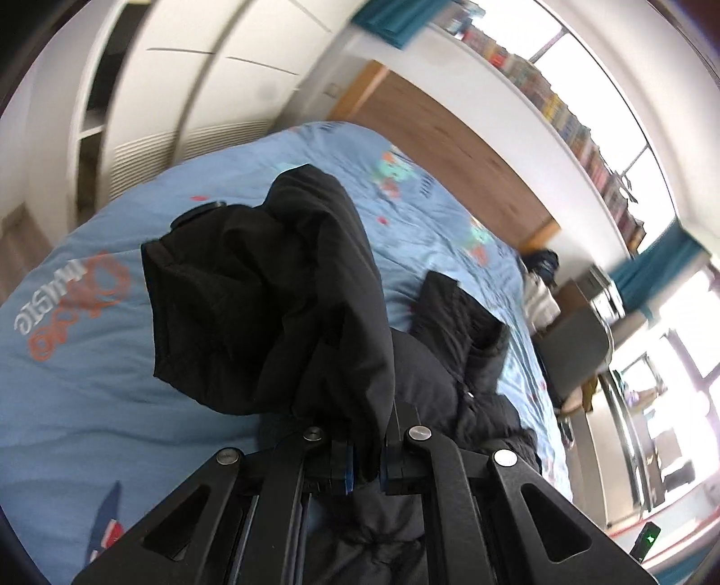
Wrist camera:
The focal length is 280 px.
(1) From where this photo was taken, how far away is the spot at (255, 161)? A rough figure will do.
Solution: ~25 inches.
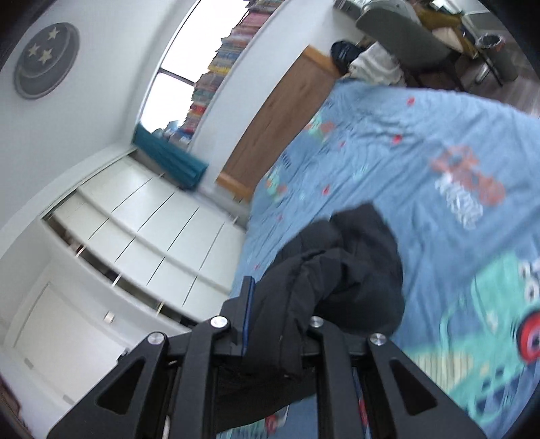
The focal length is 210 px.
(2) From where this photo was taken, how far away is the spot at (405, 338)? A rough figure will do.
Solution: ~9 inches.
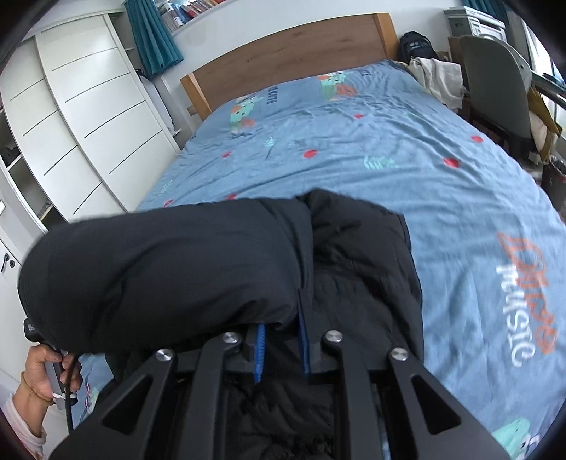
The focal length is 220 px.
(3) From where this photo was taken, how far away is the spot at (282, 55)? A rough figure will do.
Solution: ~41 inches.
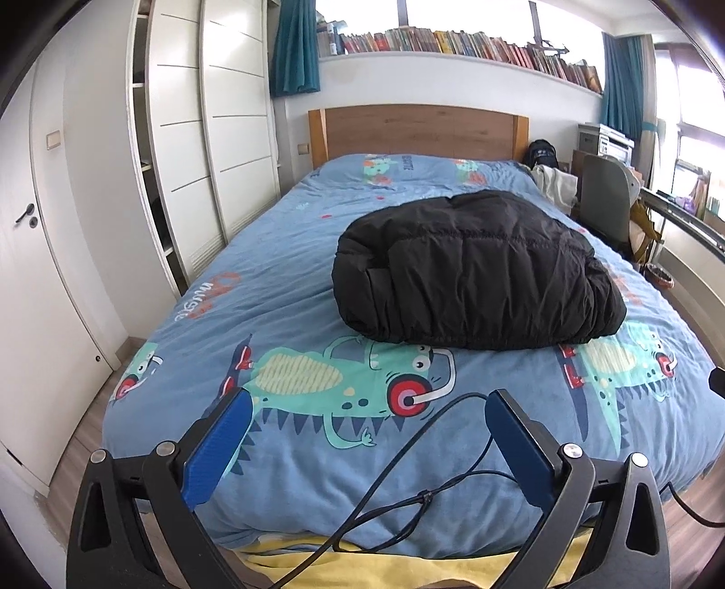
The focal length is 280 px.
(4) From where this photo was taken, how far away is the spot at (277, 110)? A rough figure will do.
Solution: ~64 inches.
